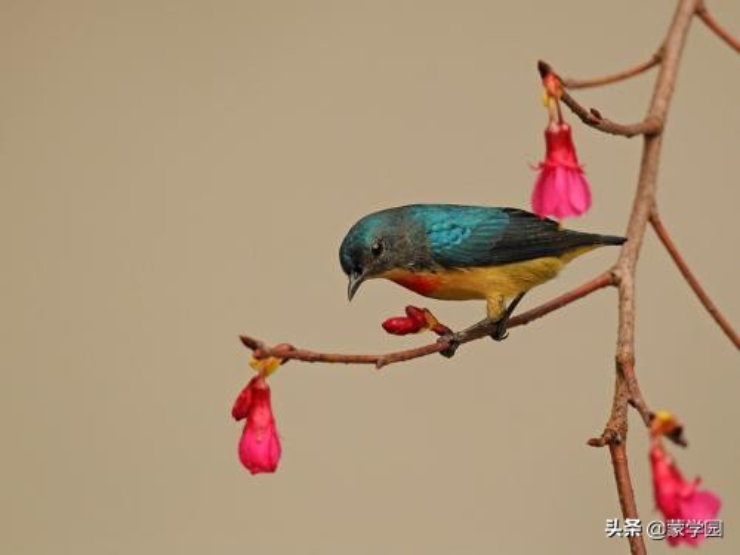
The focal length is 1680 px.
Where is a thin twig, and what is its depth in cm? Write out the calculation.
Pixel: (424, 350)
Endpoints: (255, 355), (613, 284)
Apparent size = sqrt((613 - 255)**2 + (355 - 284)**2) = 365 px
Actual size ~ 8.2 cm
Distance from the camera = focal length * actual size / apparent size = 1680 * 8.2 / 365 = 37.7 cm
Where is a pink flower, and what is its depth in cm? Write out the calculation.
Pixel: (680, 495)
Endpoints: (651, 446), (703, 537)
Apparent size = sqrt((703 - 651)**2 + (537 - 446)**2) = 105 px
Actual size ~ 2.2 cm
Distance from the camera = focal length * actual size / apparent size = 1680 * 2.2 / 105 = 35.2 cm
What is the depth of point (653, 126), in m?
0.38
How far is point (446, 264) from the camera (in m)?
0.51
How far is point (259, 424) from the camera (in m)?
0.40
